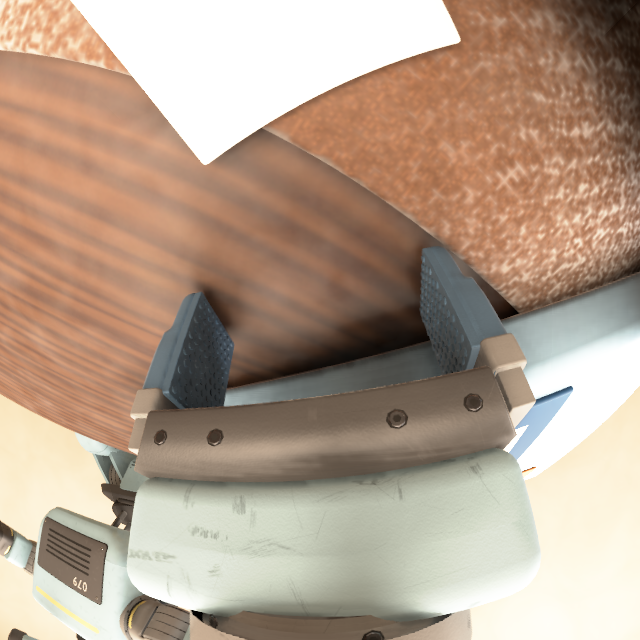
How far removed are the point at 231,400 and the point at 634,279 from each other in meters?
0.264

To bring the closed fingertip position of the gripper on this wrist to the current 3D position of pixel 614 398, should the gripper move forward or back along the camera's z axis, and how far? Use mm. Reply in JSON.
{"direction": "forward", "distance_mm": 18}

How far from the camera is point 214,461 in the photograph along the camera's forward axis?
61mm

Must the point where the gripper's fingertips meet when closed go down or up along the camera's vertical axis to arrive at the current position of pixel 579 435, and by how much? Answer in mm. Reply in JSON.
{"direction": "down", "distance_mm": 134}

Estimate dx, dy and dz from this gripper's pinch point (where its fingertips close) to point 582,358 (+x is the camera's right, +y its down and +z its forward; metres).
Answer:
(0.129, 0.027, -0.028)

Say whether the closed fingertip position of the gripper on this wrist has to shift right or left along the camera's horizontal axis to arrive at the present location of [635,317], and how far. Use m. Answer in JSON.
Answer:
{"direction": "right", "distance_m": 0.174}

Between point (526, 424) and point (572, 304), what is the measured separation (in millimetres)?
73

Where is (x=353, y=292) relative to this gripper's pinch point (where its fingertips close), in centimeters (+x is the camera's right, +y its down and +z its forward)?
(1.7, -0.5, 0.6)

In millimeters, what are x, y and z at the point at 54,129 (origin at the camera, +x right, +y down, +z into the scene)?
(-106, -76, 66)

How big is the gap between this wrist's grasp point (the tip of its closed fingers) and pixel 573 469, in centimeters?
162.6

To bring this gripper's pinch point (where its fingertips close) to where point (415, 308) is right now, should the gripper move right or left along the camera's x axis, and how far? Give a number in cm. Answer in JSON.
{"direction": "right", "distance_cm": 5.1}

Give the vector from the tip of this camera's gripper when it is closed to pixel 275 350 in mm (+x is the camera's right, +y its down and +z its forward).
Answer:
(-23, 26, 35)

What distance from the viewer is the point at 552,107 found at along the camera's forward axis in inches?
2.47

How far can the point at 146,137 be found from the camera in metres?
0.079

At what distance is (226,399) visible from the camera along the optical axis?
0.169 m

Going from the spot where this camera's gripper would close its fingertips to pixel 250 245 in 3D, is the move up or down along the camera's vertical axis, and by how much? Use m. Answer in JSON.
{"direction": "up", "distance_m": 0.022}

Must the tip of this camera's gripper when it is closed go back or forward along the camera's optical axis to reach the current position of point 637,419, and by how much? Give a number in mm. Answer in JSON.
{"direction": "forward", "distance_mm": 587}

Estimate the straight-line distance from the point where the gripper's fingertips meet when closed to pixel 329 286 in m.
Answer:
0.010

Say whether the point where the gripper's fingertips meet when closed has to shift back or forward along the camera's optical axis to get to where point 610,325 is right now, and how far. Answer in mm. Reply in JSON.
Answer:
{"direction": "back", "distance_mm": 30}

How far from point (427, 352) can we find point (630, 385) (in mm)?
195
